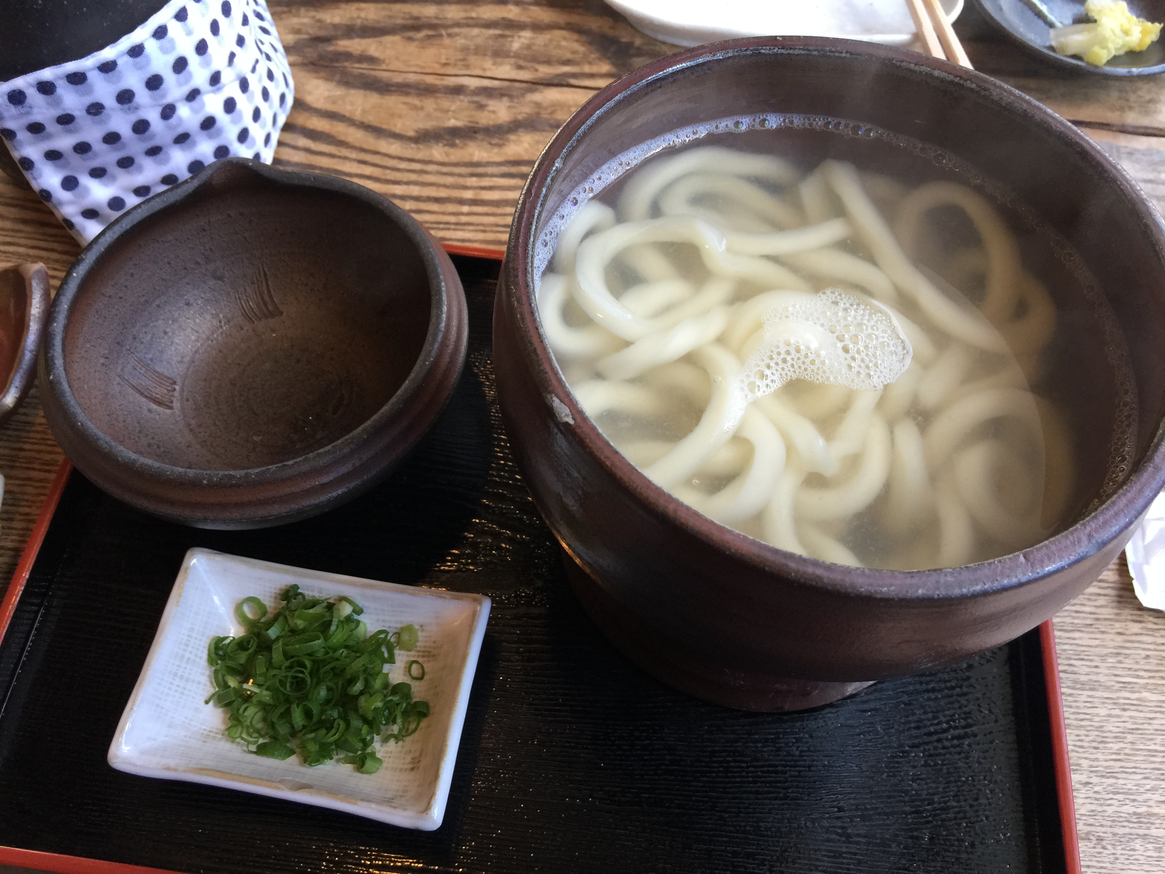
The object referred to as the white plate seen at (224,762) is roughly 0.094 metres long.
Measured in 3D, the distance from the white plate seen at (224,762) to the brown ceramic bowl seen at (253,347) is 0.147 metres.
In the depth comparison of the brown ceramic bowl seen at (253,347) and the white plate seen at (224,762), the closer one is the white plate.
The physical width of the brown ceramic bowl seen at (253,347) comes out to 0.121 metres.
